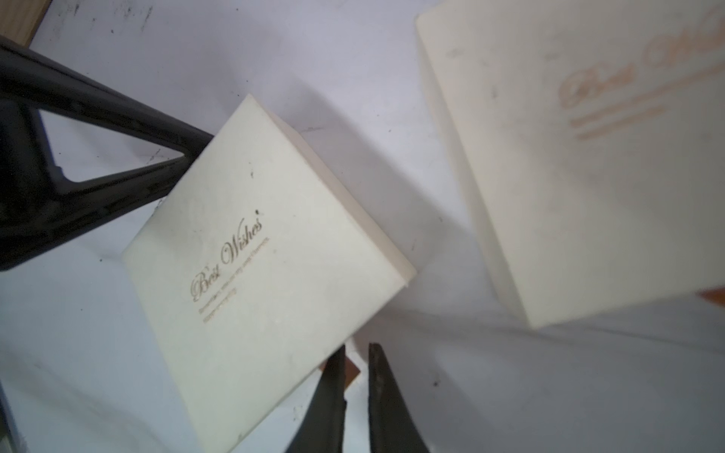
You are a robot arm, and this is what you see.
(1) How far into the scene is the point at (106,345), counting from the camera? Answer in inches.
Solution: 6.3
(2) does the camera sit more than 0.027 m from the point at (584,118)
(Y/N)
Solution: Y
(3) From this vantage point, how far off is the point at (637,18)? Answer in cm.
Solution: 6.4
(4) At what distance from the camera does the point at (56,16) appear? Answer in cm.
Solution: 22.7
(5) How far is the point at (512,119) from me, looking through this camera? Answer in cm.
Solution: 7.0
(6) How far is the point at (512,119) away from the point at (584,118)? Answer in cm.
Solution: 1.6
